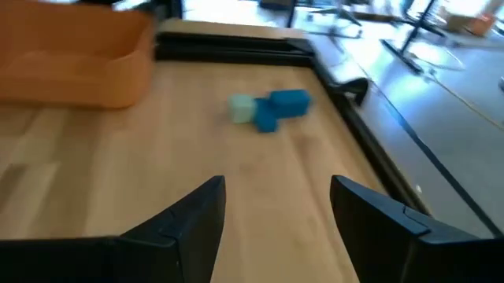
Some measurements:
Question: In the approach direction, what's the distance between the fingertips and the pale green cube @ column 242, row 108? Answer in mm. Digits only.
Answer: 237

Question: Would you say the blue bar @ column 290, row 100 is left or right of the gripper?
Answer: right

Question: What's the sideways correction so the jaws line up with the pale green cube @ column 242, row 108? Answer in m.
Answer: 0.031 to the left

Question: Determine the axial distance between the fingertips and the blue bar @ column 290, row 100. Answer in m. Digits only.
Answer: 0.263

